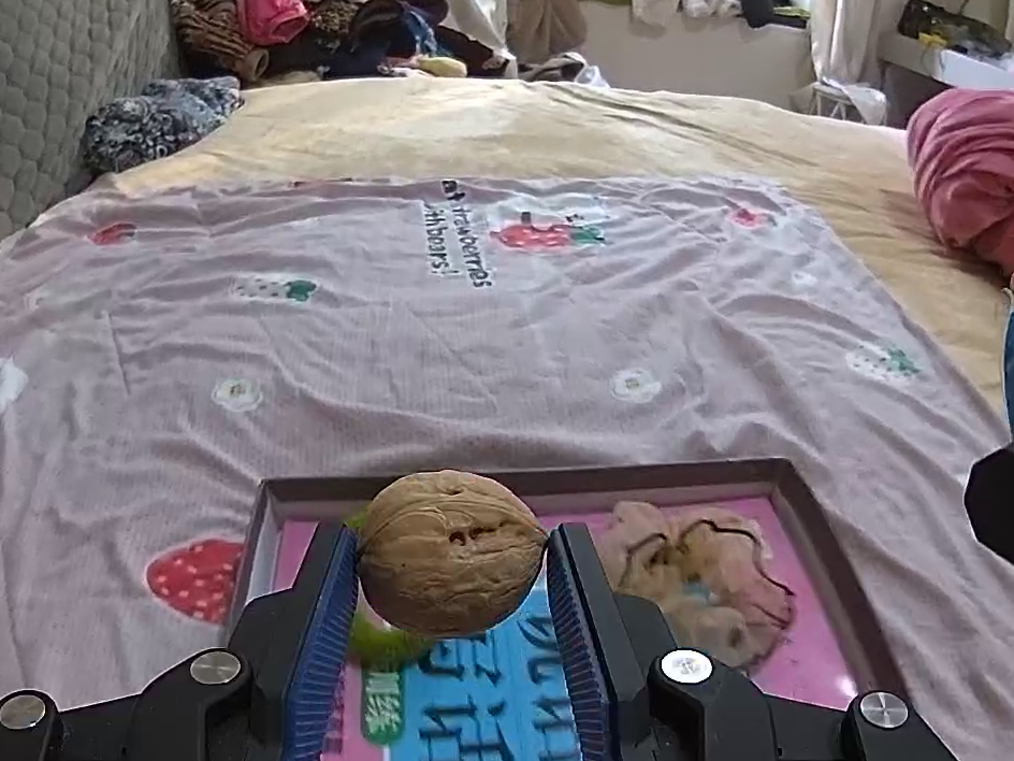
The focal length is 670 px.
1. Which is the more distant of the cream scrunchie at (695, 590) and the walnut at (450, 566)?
Looks like the cream scrunchie.
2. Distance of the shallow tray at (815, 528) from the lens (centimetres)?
Close to 32.8 cm.
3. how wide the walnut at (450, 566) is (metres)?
I'd put it at 0.032 m.
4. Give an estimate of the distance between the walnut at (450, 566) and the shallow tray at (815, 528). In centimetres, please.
Close to 30.3 cm.
